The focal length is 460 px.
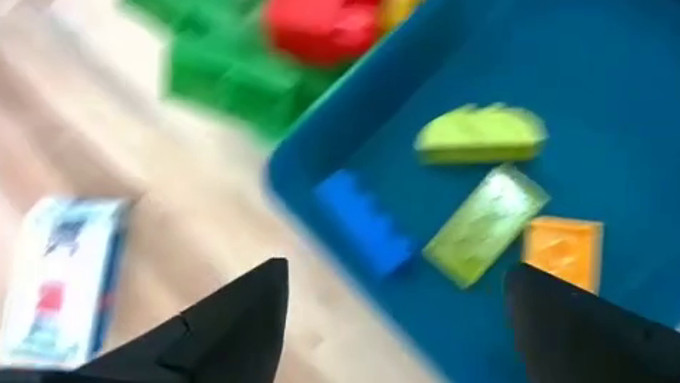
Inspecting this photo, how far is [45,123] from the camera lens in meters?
0.363

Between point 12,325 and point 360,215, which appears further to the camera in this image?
point 12,325

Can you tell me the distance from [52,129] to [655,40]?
1.378ft

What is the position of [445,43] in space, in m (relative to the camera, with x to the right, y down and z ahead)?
(0.064, -0.089, 0.279)

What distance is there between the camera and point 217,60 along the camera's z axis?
0.235 meters

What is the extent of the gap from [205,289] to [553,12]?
285mm

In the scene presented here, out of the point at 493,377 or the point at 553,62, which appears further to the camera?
the point at 553,62

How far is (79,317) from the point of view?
30.1cm

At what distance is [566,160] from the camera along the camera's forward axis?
0.268 metres

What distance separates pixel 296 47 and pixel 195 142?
4.69 inches

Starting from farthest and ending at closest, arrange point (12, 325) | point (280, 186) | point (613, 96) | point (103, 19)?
point (103, 19), point (12, 325), point (613, 96), point (280, 186)

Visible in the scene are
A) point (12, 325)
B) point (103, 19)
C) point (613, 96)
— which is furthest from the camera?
point (103, 19)

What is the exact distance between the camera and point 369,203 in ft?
0.852

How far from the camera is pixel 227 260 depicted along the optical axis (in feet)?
1.004

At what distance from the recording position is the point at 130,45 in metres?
0.360

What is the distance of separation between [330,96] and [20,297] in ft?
0.826

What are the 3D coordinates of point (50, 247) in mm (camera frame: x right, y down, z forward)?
(-194, 38, 316)

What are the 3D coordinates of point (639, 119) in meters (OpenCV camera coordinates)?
(0.174, -0.042, 0.263)

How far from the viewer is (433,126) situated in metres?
0.255

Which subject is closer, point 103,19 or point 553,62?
point 553,62

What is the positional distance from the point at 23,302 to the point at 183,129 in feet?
0.512

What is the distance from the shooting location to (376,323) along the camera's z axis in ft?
0.907

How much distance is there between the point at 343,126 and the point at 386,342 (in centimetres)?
12.9
